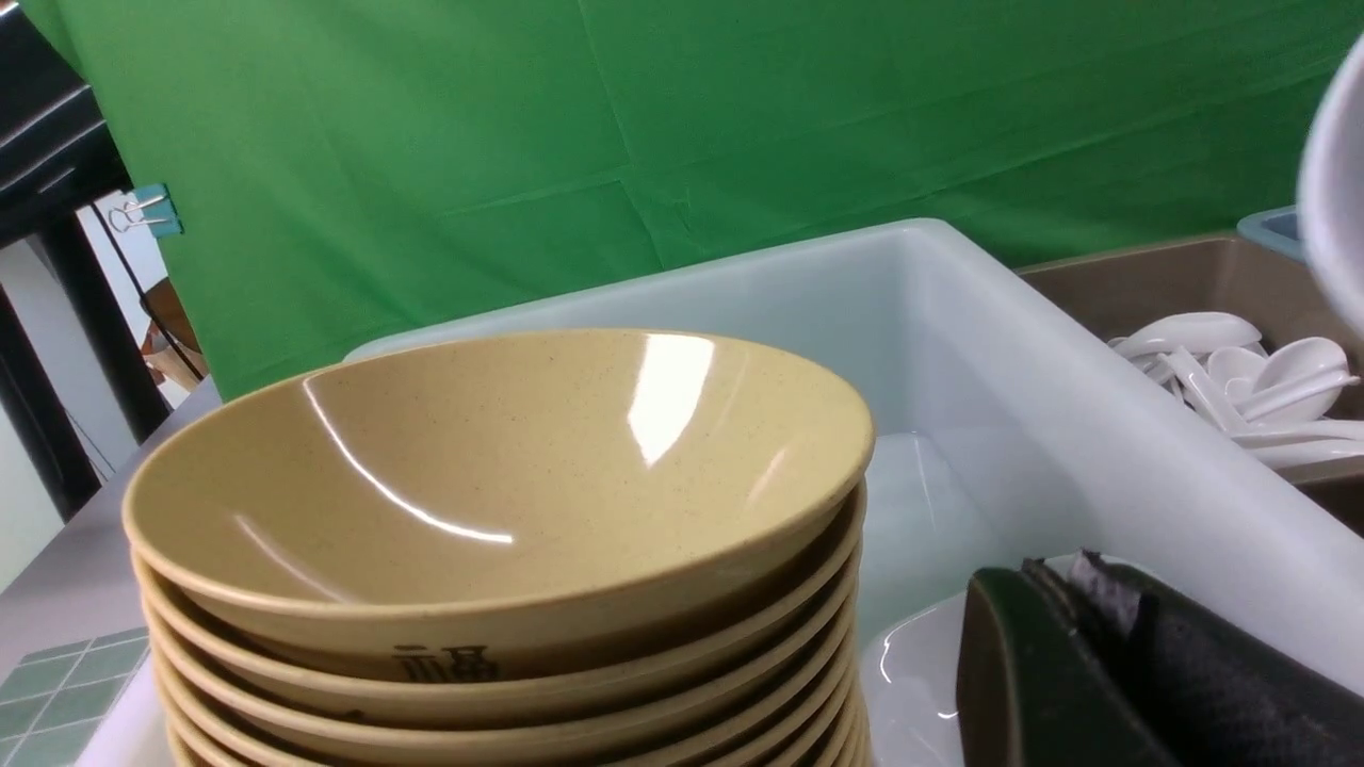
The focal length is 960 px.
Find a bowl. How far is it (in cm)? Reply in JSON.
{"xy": [504, 507], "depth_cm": 36.5}
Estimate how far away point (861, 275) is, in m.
0.630
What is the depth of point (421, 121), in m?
0.616
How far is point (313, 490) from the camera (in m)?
0.332
